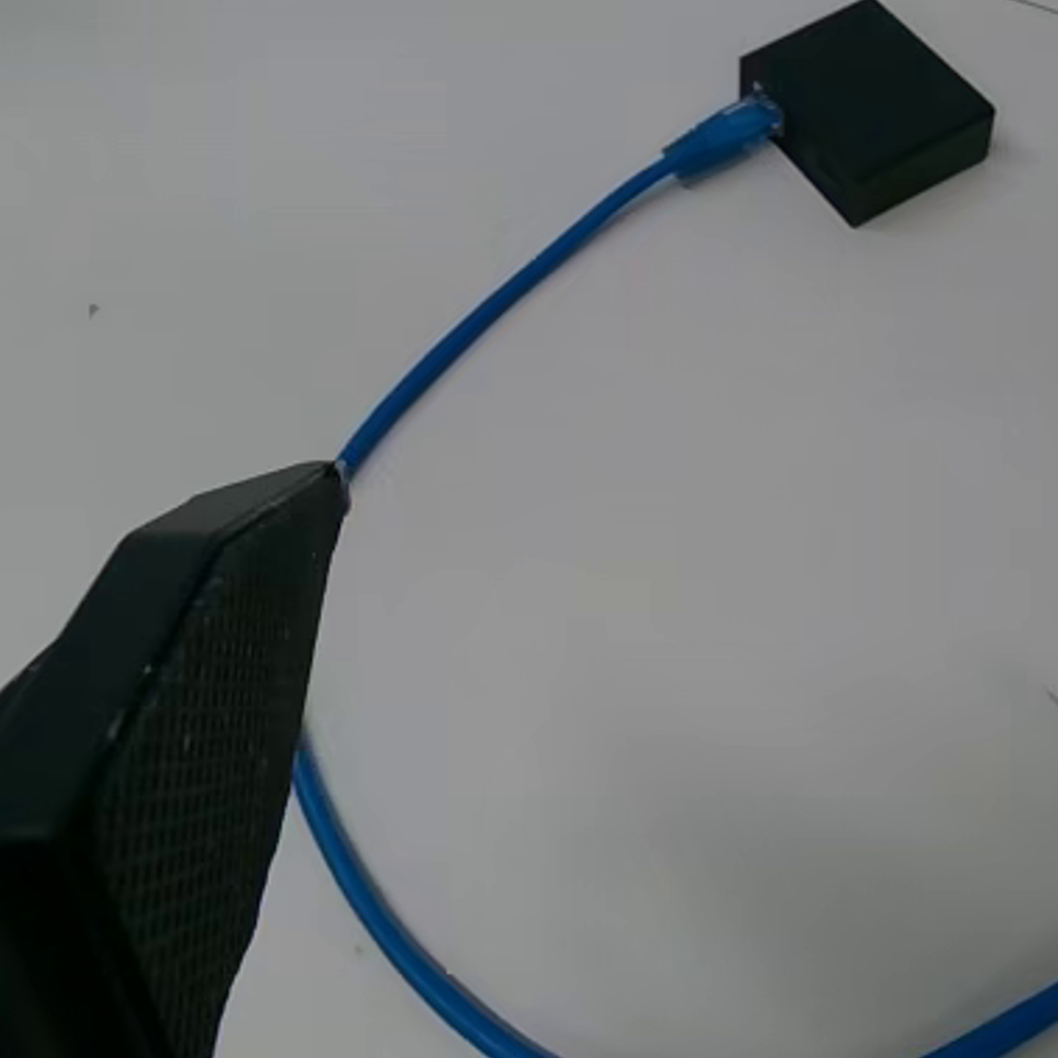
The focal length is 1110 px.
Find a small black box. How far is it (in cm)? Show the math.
Position in the image: (883, 121)
Endpoints: (782, 150), (949, 64)
Span in pixels = √((949 - 782)² + (150 - 64)²) = 188 px
True span ≈ 4.7 cm
Depth = focal length · true span / span in pixels = 1110 · 4.7 / 188 = 27.8 cm
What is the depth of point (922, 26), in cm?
31.1
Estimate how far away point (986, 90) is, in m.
0.30
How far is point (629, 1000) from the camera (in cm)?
18.2
